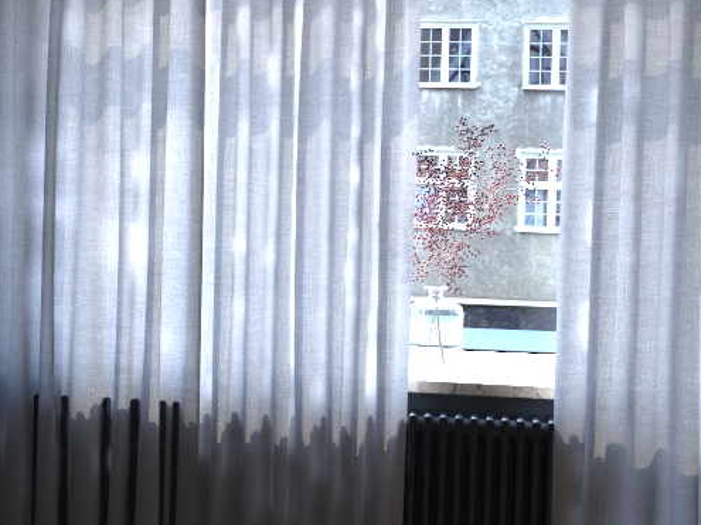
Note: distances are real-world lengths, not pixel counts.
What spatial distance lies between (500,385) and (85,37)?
1.70 meters

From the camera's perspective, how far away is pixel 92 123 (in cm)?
390

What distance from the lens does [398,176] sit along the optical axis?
3807mm

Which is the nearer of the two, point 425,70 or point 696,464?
point 696,464

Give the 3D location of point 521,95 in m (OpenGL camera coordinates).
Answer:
(0.56, 0.55, -4.18)

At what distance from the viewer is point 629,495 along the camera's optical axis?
3.78 m

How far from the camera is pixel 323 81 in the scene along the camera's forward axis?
12.6ft

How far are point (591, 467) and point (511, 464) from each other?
0.32 m

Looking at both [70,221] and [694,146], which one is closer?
[694,146]

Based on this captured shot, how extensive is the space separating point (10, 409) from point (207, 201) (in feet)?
3.05

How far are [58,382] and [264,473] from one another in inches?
28.7

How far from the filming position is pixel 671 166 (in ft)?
12.4

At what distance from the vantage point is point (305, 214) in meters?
3.82

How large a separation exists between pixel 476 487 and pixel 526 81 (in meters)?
1.32

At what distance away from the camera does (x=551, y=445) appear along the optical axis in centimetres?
385

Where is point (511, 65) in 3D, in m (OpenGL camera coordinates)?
(0.52, 0.64, -4.18)

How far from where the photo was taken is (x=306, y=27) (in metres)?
3.80

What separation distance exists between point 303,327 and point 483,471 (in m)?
0.71

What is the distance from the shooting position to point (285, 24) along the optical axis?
3808 millimetres

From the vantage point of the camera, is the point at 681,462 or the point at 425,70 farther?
the point at 425,70

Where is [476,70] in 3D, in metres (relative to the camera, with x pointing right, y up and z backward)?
(0.41, 0.63, -4.19)
